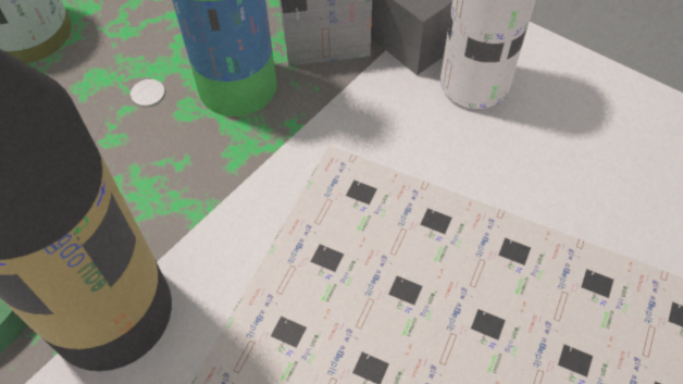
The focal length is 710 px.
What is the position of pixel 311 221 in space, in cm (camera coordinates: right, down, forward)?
(-2.0, 2.0, 48.3)

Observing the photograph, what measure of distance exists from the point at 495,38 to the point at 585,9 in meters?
1.128

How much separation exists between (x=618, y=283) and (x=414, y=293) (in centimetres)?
13.1

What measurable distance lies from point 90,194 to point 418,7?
0.287 m

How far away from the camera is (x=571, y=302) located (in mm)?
450

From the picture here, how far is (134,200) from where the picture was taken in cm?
49.3

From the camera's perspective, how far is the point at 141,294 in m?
0.395

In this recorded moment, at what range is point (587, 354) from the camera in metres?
0.433

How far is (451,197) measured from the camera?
0.492m

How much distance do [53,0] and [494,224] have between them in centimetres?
36.9

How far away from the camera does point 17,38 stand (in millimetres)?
538

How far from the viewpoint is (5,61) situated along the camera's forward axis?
0.883 ft

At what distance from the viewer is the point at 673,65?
1.391 m

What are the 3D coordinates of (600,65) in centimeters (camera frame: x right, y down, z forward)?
(20.4, -9.9, 55.3)

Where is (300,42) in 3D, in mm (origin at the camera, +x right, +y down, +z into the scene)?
(-31, -112, 535)

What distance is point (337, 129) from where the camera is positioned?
523mm
